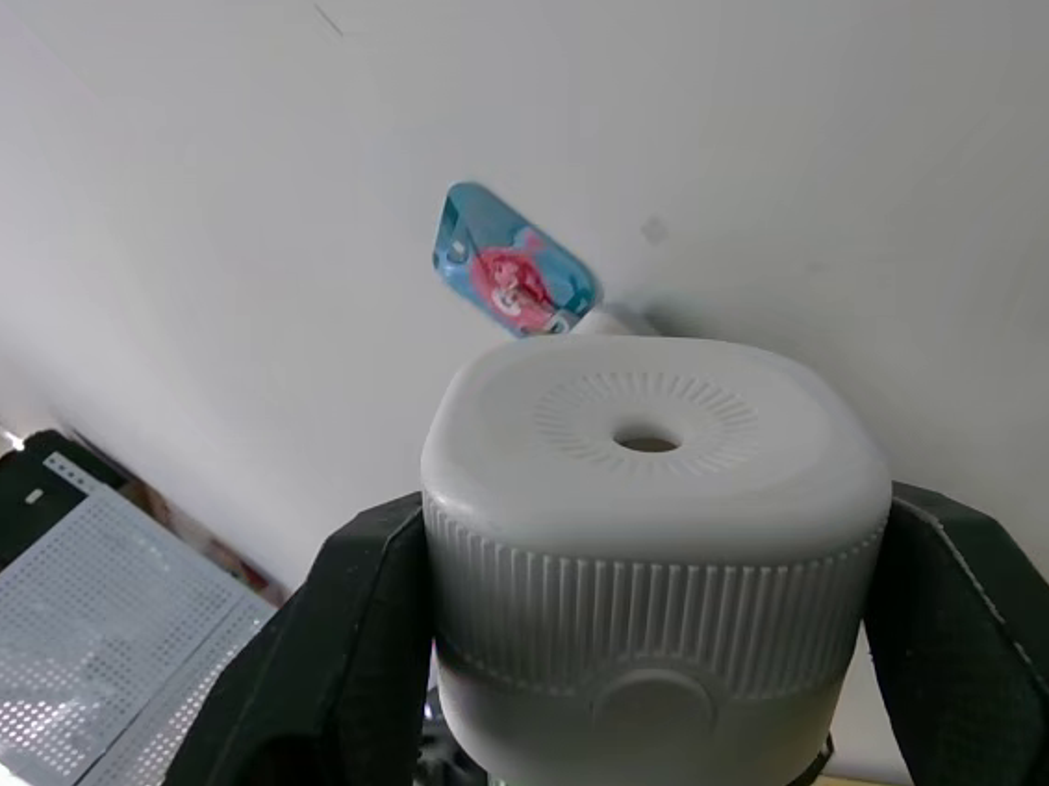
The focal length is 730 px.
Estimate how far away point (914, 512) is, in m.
0.081
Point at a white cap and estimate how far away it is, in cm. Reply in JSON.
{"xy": [657, 510], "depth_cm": 7.2}
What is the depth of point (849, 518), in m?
0.075
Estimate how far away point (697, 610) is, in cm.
7.4
